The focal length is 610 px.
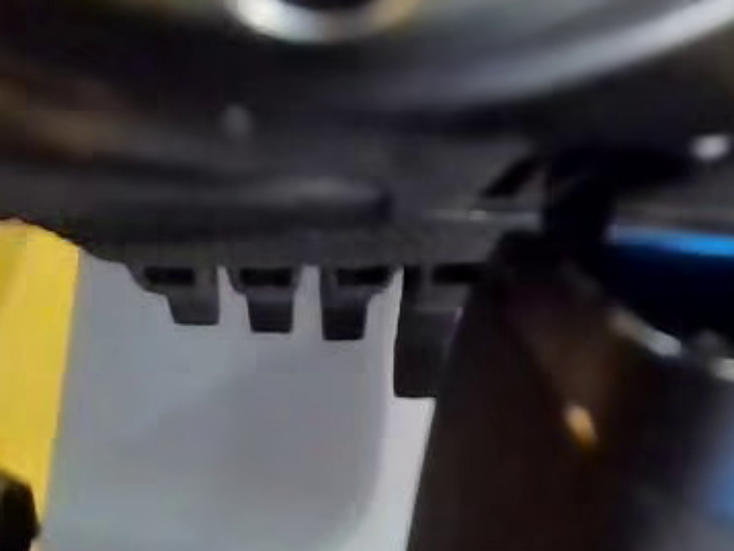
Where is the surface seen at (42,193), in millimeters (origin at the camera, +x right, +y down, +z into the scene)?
(-32, -8, 60)

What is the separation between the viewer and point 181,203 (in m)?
0.061

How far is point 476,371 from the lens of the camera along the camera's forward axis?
6.1cm

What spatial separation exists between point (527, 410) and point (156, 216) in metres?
0.042

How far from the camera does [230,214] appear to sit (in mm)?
63

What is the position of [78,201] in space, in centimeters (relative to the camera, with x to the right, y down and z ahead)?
(-2.9, -0.7, 6.1)

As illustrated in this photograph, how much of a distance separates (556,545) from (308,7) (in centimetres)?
4.7

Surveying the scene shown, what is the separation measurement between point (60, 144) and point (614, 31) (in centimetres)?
4.6

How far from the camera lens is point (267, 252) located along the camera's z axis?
76 millimetres

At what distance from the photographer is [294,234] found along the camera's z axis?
2.71 inches

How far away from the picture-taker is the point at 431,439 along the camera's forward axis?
0.068 meters

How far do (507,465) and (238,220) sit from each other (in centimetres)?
3.6

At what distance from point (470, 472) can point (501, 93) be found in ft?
0.111

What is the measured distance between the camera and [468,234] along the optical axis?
0.069 m

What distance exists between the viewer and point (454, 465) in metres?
0.062

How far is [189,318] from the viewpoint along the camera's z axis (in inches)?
5.07

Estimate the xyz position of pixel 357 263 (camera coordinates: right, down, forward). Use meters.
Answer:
(-0.001, -0.001, 0.080)
